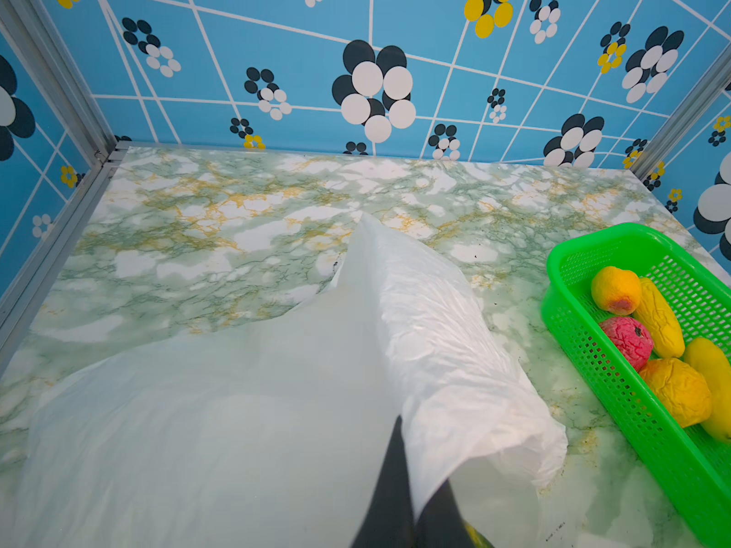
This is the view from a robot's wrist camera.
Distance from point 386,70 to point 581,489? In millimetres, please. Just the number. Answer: 629
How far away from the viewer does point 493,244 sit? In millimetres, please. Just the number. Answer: 505
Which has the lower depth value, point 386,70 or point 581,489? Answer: point 581,489
